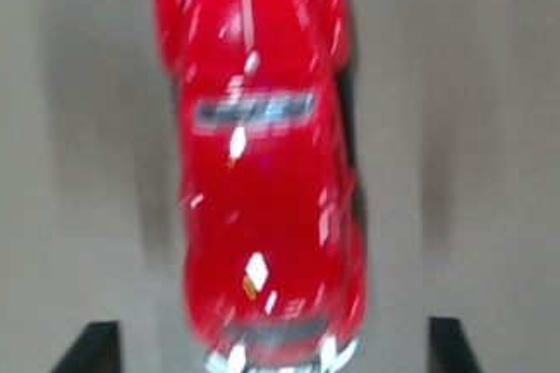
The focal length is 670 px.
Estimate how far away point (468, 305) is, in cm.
18.4
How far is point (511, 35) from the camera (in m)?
0.18
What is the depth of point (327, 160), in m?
0.16
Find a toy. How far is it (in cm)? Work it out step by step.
Location: (253, 30)
Edges: (183, 162), (345, 145)
Size in pixels = sqrt((345 - 183)^2 + (162 - 145)^2) = 163 px
Actual size ≈ 3.9 cm
Distance from the camera = focal length * actual size / size in pixels = 670 * 3.9 / 163 = 16.0 cm
